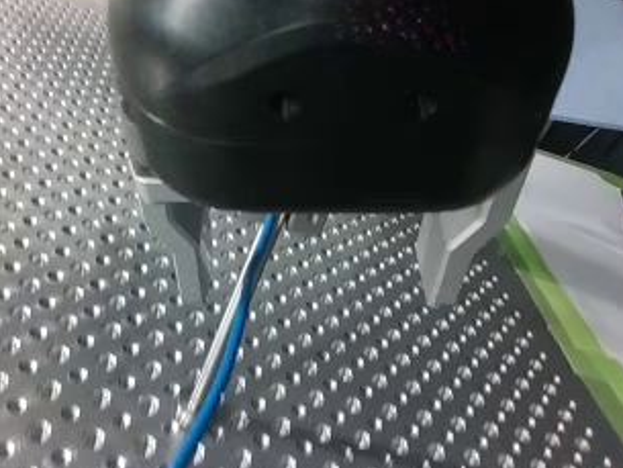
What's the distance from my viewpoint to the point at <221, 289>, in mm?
338 mm, roughly.
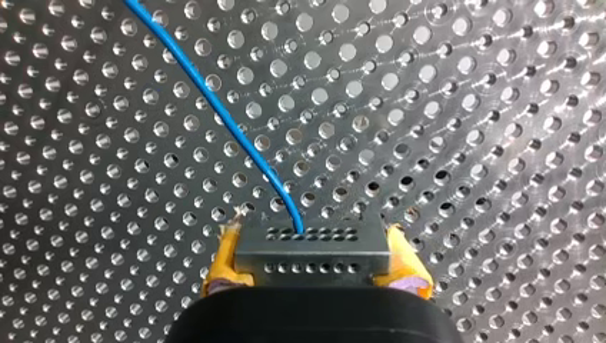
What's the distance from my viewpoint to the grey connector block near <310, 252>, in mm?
112 mm, roughly.
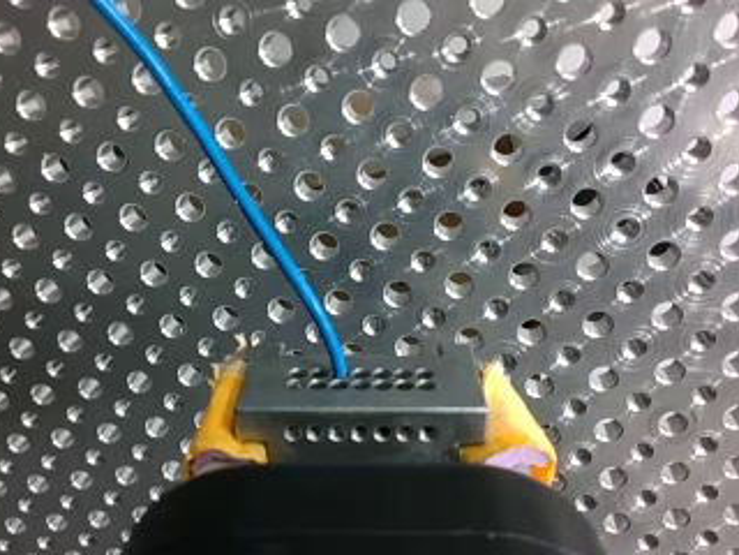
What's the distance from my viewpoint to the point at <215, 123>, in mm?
210 mm, roughly.
